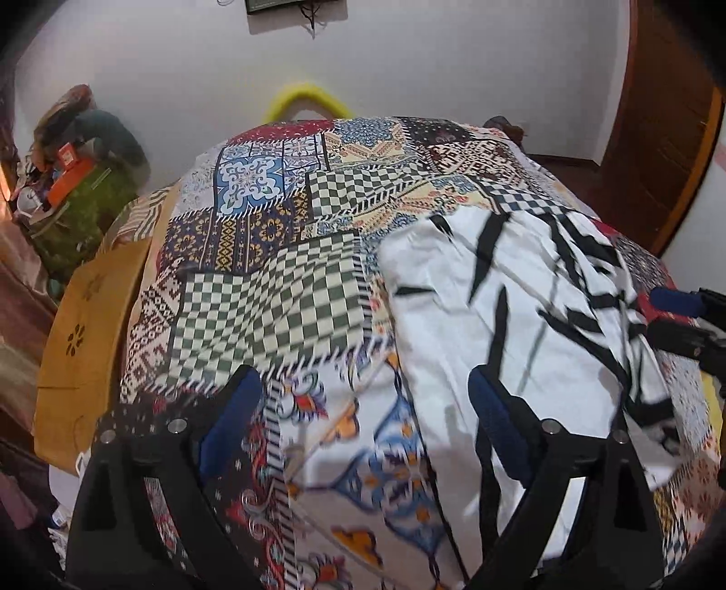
Checking the spot at (229, 344) against the spot at (417, 496), the farther from the camera turns out to be the spot at (229, 344).
Straight-line distance, the spot at (234, 500) to the spot at (179, 142): 1469 mm.
Measured point to point, the spot at (236, 299) and the spot at (229, 344) are 85 mm apart.
The picture puts the spot at (303, 280) at a depth of 286 mm.
Depth-wise, of the spot at (429, 437) and the spot at (236, 299), the nearer is the spot at (429, 437).
The spot at (234, 500) lies at roughly 156 mm from the camera.
Looking through the camera, the spot at (179, 142) is about 997 mm away.
